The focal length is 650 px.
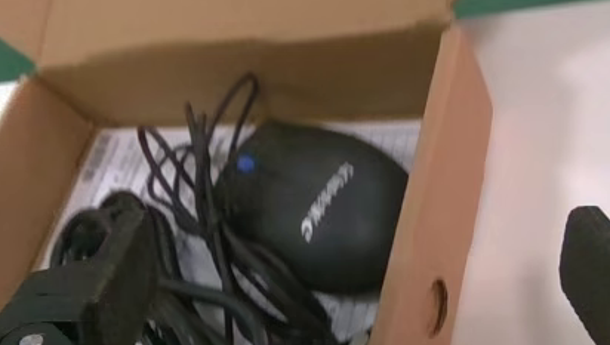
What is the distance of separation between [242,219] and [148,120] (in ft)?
0.41

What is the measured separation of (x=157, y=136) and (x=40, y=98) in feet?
0.24

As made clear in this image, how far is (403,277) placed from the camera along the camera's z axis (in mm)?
172

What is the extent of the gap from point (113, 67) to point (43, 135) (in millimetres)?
65

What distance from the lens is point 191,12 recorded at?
0.914 feet

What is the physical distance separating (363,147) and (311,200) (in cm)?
2.7

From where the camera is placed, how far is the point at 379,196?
21.4 centimetres

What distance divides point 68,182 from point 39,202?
0.066ft

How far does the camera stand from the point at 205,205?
246 mm

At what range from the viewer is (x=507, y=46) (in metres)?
0.25

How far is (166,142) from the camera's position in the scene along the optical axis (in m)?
0.31

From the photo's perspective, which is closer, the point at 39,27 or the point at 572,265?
the point at 572,265

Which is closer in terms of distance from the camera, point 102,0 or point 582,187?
point 582,187

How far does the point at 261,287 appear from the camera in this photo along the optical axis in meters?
0.22

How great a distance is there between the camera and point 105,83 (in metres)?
0.32

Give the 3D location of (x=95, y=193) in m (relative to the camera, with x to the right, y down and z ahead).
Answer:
(-0.109, 0.011, 0.338)

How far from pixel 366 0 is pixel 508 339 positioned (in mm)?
125

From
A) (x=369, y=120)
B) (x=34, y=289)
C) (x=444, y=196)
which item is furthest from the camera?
(x=369, y=120)

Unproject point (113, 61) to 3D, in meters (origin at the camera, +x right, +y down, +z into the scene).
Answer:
(-0.089, -0.051, 0.303)

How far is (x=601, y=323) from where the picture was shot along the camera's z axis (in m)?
0.13

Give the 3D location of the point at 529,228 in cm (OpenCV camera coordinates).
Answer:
(7.5, 1.9, 21.4)

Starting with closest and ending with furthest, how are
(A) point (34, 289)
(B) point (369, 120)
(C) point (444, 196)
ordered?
(A) point (34, 289) < (C) point (444, 196) < (B) point (369, 120)
